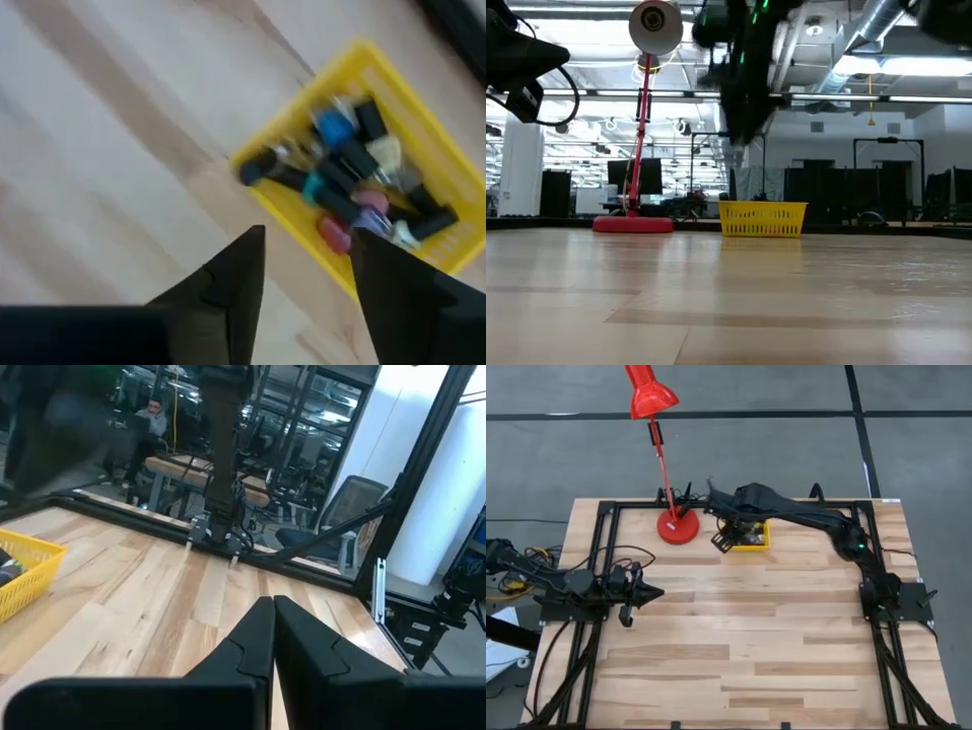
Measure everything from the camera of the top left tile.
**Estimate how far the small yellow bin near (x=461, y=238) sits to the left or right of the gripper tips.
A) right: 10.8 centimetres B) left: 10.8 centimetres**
A

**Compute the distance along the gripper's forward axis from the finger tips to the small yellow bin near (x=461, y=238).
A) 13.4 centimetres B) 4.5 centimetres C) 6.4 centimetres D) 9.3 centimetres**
D

